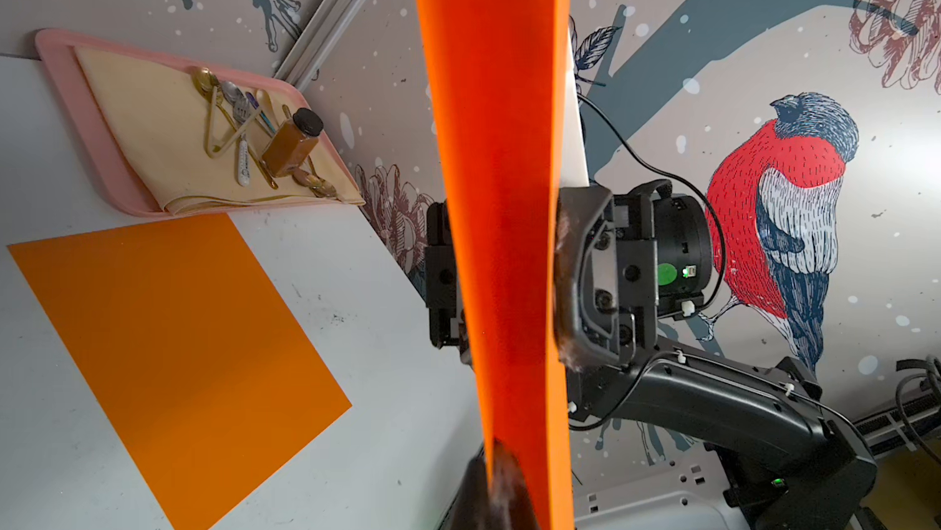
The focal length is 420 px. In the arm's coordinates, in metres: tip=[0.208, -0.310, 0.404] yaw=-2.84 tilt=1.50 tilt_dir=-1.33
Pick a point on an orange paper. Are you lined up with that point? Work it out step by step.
Orange paper: at (218, 392)
Where the gripper would land if lowered straight down: below the image
Error right in the image ≈ -0.016 m
Error up in the image ≈ 0.231 m
Image right, in the arm's axes = (cos(yaw), sin(yaw)) = (cos(-2.84), sin(-2.84)) = (-0.955, -0.297)
Image up, in the arm's axes = (-sin(yaw), cos(yaw)) = (0.297, -0.955)
Move = error right × image right + error up × image up = -0.016 × (-0.955, -0.297) + 0.231 × (0.297, -0.955) = (0.084, -0.216) m
New position = tip + move = (0.208, -0.310) + (0.084, -0.216) = (0.292, -0.526) m
Distance to move = √(0.084² + (-0.216)²) = 0.232 m
Lined up (within 0.02 m)? 0.232 ≥ 0.02, so no
